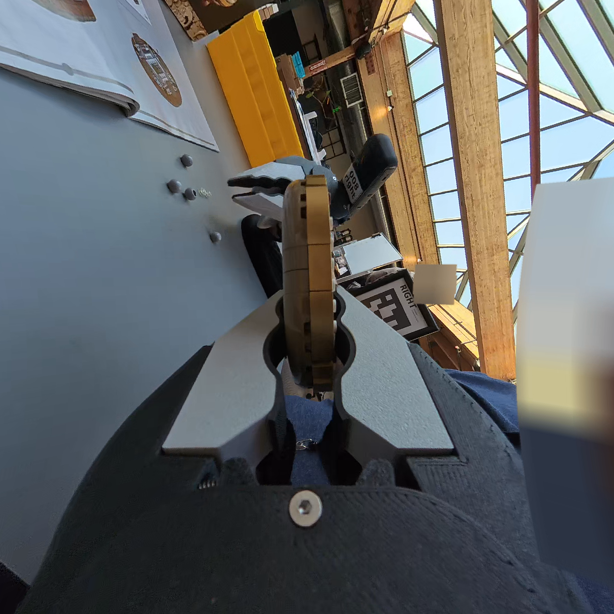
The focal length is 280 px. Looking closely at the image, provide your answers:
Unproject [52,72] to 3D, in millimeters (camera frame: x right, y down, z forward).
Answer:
(-120, -110, 138)

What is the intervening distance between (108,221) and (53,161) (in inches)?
1.22

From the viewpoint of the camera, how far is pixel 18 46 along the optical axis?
128mm

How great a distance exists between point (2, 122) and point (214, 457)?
156 millimetres

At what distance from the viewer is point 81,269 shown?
0.128m

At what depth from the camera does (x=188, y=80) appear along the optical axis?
34.6 cm

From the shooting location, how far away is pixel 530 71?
3.615 meters

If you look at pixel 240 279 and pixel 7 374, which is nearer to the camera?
pixel 7 374

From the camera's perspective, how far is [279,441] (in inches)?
3.02

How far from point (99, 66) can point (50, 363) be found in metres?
0.166

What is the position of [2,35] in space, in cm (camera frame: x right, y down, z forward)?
(-12.7, -11.3, 12.3)

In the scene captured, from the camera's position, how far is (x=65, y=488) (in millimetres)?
95

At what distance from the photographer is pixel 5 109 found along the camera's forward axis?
119mm

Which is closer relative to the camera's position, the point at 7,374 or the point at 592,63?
the point at 7,374

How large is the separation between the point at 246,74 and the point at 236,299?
456 millimetres

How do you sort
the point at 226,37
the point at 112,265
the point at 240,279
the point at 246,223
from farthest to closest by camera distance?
the point at 226,37 > the point at 246,223 > the point at 240,279 > the point at 112,265

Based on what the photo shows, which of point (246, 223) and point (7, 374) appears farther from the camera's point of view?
point (246, 223)

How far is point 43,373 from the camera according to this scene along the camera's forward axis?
10.0 cm

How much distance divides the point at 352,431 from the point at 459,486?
2.5 cm

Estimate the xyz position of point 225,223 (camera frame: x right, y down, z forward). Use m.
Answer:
(-0.093, -0.096, 0.325)

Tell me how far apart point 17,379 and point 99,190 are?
10.7 cm

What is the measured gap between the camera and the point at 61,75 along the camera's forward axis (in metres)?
0.141

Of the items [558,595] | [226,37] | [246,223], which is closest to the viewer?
[558,595]
